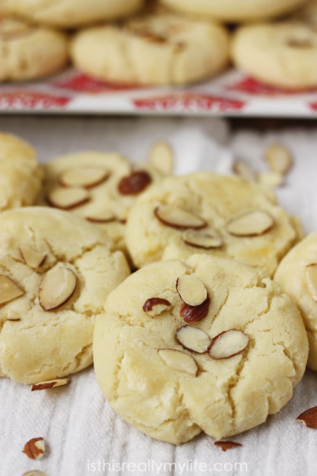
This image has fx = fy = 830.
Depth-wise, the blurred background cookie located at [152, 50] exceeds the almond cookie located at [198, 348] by 10.4 centimetres.
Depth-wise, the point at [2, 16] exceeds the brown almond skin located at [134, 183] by 6.0 centimetres.
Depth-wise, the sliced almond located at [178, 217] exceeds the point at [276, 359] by 3.8 centimetres.
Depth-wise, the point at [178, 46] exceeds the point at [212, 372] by 10.9 centimetres.
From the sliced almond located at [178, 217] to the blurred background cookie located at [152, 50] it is 9.7 centimetres.
